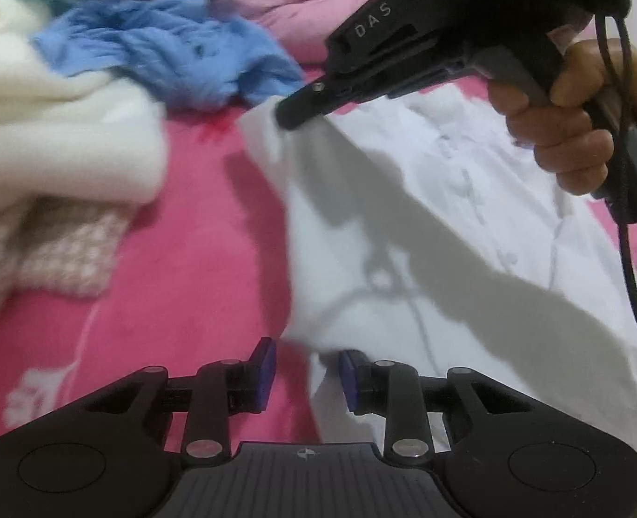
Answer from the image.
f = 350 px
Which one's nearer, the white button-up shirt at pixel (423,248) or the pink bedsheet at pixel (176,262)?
The pink bedsheet.
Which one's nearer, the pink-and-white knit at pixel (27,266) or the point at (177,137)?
The pink-and-white knit at pixel (27,266).
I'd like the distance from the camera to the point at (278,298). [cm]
~19.3 cm.
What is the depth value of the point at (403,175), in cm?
~27.3 cm.
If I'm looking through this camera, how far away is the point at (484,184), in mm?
~313 mm.
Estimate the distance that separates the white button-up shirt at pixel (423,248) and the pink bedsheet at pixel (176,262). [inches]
~6.3 in.
